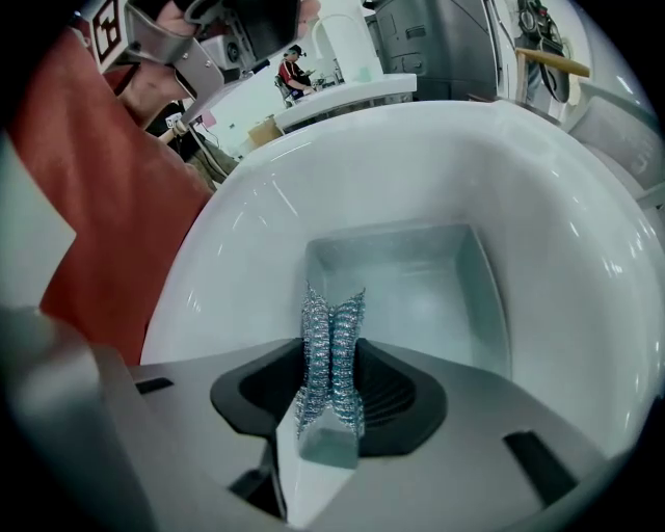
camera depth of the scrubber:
8.2 cm
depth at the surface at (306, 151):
15.0 cm
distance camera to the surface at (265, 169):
15.8 cm
